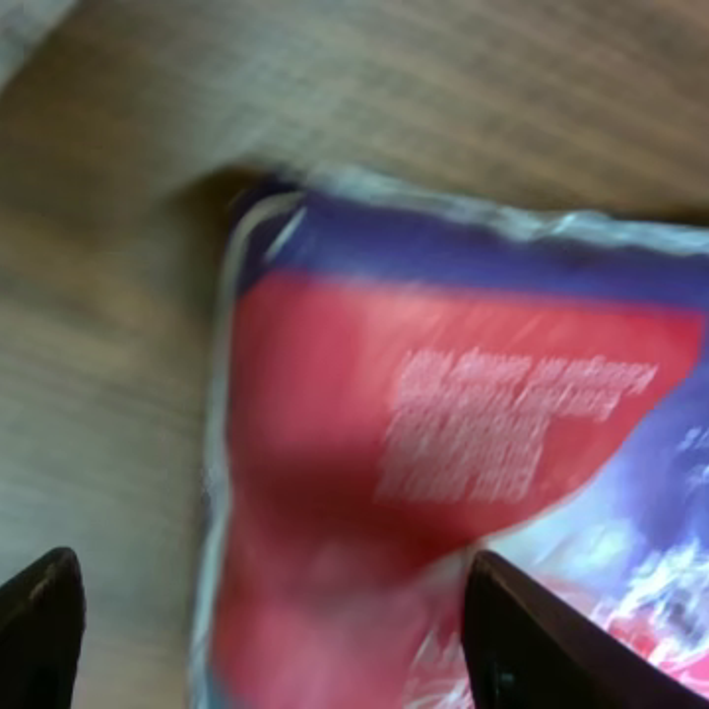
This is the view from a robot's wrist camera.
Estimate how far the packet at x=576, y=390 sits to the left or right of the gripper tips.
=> Right: 52 millimeters
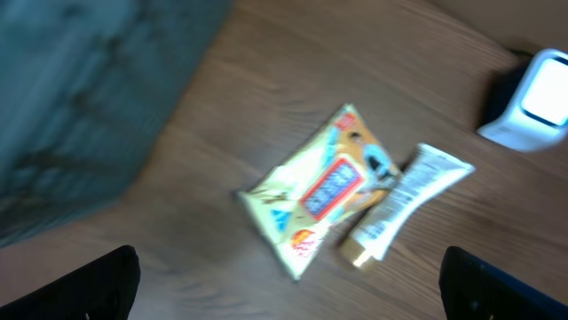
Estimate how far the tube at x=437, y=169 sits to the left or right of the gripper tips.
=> Right: 207 millimeters
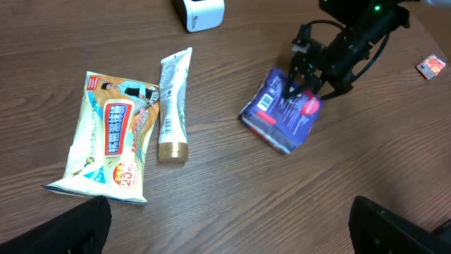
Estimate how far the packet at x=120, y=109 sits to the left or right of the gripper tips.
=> Left: 167 millimeters
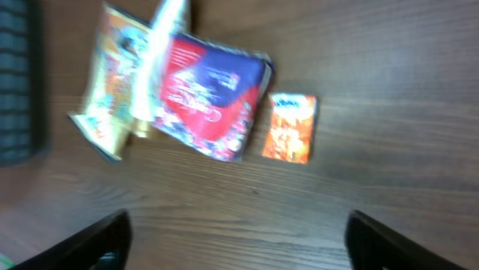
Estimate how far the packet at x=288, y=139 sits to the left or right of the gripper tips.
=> Right: 54 millimeters
